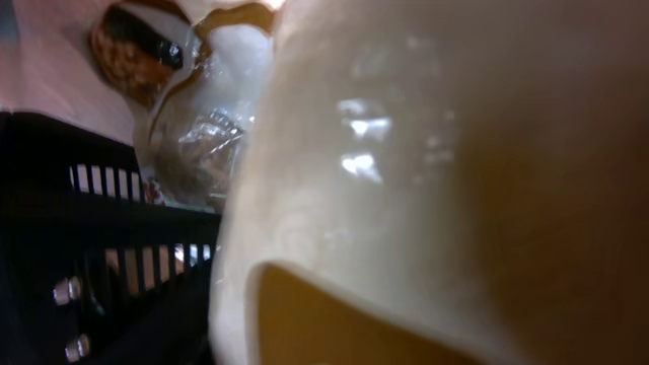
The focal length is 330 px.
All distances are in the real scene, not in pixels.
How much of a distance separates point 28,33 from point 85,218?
0.369 meters

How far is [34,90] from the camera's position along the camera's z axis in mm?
374

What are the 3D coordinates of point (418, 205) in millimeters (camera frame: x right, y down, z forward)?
(25, 6, 86)

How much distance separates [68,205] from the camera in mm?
76

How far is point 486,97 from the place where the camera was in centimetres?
7.8

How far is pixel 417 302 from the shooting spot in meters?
0.085

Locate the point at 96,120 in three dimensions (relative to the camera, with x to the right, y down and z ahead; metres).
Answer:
(-0.183, -0.049, 0.265)

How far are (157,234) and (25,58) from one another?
409mm

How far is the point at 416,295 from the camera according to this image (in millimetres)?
85

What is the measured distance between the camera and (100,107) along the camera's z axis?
251mm

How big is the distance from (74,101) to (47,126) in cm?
22.2

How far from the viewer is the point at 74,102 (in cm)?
29.3

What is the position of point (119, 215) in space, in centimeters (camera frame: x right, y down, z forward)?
(-5.3, 0.9, 8.6)

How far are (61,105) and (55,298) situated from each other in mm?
327

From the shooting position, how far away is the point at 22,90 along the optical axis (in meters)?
0.415

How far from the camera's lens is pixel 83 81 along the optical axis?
25.9 centimetres
